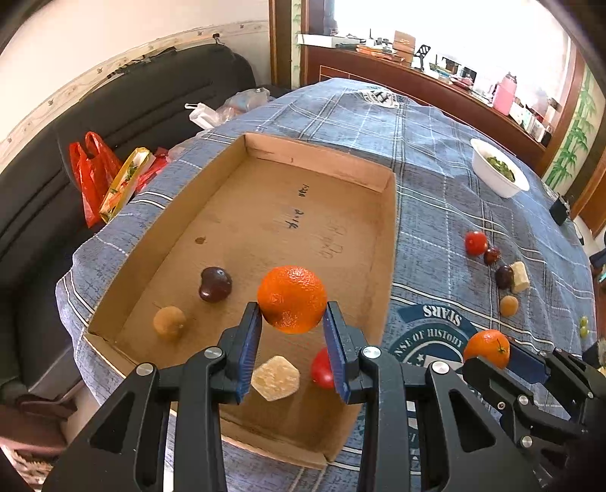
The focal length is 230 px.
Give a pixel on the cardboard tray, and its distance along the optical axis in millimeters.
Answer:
[386,242], 207 millimeters

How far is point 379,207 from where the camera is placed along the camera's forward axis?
0.865ft

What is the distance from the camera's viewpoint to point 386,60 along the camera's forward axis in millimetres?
644

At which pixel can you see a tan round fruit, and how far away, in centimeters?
(169, 323), 15.4 centimeters

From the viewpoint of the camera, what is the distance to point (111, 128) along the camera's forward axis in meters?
0.67

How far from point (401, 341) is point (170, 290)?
0.21m

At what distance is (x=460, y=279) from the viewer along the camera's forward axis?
209 mm

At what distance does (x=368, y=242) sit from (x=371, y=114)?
1.208ft

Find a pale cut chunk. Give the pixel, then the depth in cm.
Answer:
(275, 377), 13.4 cm

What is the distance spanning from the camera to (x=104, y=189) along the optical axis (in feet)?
2.28

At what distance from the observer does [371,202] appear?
0.878 ft

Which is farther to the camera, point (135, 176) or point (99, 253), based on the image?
point (135, 176)

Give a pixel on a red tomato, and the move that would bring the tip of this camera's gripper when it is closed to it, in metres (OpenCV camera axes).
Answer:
(322, 369), offset (0.021, 0.047, 0.010)

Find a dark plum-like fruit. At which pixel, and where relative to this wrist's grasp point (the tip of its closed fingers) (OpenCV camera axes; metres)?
(215,284), offset (-0.060, -0.006, 0.046)

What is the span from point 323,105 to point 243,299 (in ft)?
1.39

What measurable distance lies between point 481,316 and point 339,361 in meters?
0.22

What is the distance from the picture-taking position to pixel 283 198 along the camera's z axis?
0.26 metres

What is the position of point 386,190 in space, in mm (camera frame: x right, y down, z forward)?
(116, -70, 264)

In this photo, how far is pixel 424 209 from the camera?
0.27 m

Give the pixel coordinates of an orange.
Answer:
[292, 299]

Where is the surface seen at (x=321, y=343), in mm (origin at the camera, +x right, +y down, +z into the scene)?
(24, 75, 173)

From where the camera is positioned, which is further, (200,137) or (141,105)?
(141,105)

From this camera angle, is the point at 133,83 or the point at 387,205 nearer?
the point at 387,205
